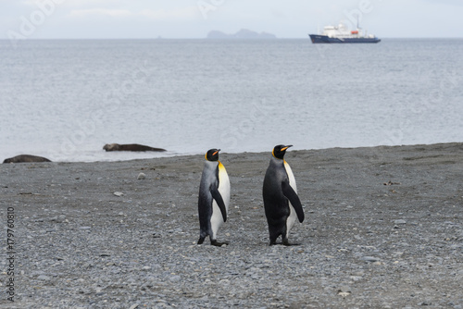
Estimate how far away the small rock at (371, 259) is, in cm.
1291.4
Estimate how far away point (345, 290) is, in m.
10.969
